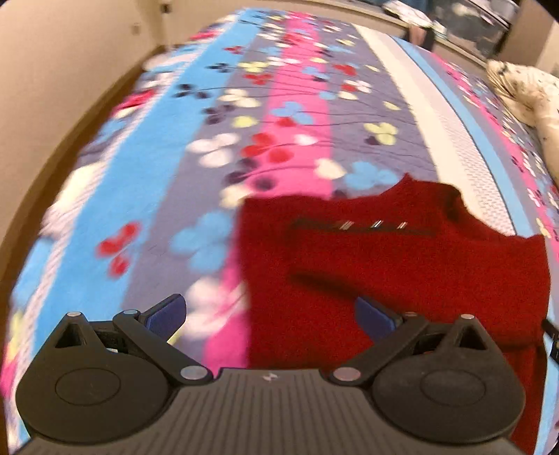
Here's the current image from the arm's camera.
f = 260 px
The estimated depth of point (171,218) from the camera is 29 cm.
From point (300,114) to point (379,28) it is 162 cm.
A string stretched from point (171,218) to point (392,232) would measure 26 cm.
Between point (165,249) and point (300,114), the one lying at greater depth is point (300,114).
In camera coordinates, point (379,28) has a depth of 126 cm.
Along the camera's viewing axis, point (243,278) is 26 cm out.
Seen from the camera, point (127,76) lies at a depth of 128 cm.
